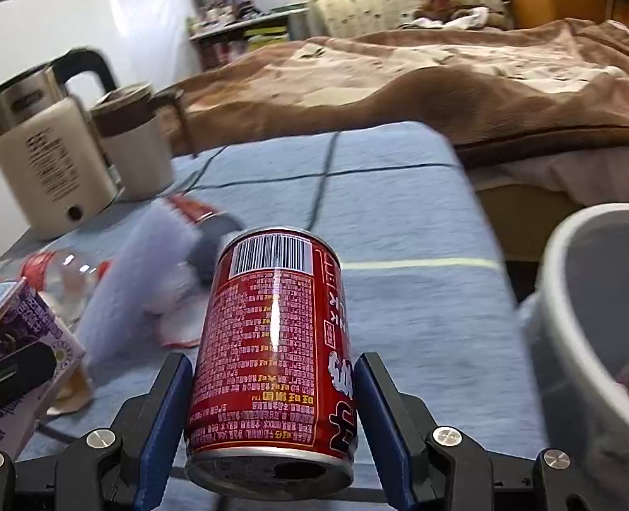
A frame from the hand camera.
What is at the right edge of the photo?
It is a bin with a white rim.
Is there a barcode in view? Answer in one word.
Yes
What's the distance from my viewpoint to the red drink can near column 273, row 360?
The red drink can near column 273, row 360 is at a depth of 96 millimetres.
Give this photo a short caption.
Gripper holding a red drink can
